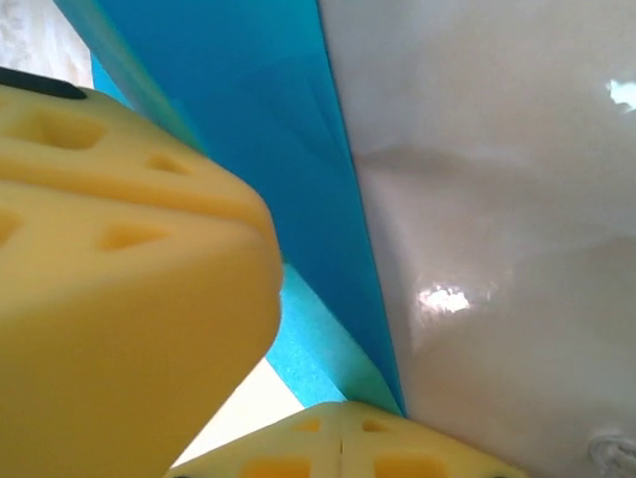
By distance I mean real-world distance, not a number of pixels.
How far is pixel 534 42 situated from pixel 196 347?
5.0 cm

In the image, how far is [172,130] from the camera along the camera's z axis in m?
0.078

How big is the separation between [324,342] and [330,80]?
0.153ft

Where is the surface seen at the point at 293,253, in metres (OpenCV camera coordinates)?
(-0.004, 0.003, 0.082)

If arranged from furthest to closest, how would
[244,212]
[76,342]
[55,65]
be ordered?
1. [55,65]
2. [244,212]
3. [76,342]

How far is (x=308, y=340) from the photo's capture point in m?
0.093

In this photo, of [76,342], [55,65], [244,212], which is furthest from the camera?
[55,65]

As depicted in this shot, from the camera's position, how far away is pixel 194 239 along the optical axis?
2.10 inches

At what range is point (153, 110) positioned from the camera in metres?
0.077

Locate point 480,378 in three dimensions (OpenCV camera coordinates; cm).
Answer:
(2.4, 2.0, 6.7)

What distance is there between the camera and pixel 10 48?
9.08 inches

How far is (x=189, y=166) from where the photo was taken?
0.212 ft

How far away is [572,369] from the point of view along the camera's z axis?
56mm

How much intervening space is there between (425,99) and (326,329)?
44 millimetres

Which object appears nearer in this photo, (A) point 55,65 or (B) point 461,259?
(B) point 461,259

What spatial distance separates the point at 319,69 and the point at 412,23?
1.7 cm

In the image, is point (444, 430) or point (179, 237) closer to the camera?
point (179, 237)

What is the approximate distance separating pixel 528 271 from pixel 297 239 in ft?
0.125

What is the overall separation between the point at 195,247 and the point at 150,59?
38 millimetres

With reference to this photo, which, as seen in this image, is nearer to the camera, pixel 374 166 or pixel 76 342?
pixel 76 342

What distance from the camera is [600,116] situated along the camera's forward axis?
0.048 m

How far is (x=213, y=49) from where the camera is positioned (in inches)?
2.97

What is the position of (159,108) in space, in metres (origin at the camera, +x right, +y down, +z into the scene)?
(-0.025, -0.021, 0.077)
